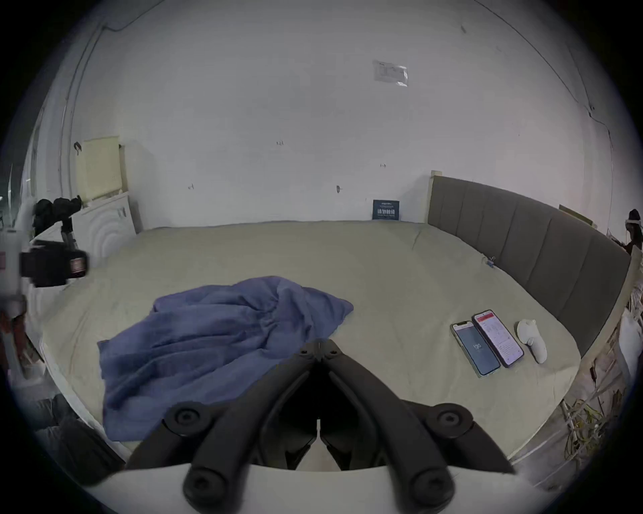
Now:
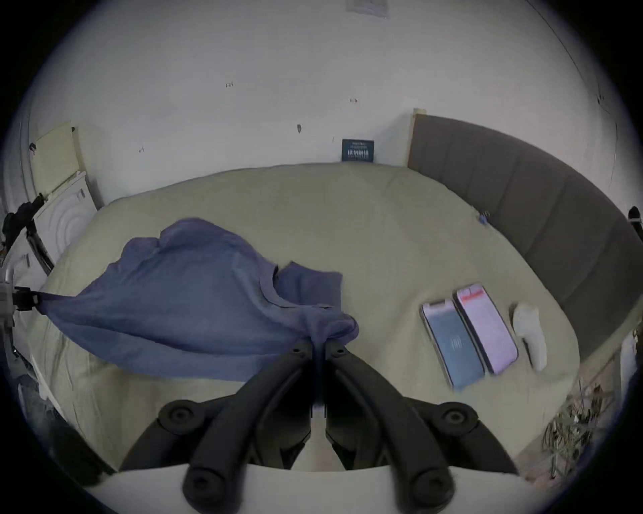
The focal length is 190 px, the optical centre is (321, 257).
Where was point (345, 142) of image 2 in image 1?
[375, 202]
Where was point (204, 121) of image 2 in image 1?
[253, 173]
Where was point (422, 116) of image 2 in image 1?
[438, 178]
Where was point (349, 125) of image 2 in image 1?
[378, 187]
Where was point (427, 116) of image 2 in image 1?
[443, 178]
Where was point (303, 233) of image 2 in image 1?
[361, 279]
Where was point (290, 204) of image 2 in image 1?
[343, 256]
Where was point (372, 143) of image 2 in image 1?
[397, 202]
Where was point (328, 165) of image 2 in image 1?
[362, 222]
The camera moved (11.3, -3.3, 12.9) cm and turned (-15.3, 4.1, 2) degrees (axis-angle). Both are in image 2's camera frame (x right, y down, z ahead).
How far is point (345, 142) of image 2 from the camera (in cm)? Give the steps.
Match in image 1: (375, 202)
Lens distortion: too large to triangulate
Depth ~ 87.6 cm
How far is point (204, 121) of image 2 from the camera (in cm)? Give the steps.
Match in image 1: (253, 173)
Lens distortion: too large to triangulate
Depth ~ 68.7 cm
